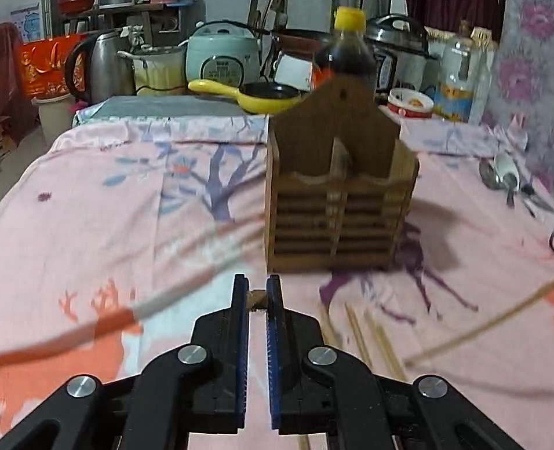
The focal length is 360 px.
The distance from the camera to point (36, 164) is 529 millimeters.
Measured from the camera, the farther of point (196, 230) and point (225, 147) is point (225, 147).
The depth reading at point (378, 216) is 359 millimeters.
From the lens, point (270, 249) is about 366 millimeters away.
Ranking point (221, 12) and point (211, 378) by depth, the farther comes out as point (221, 12).
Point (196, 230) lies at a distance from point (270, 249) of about 106 millimeters.
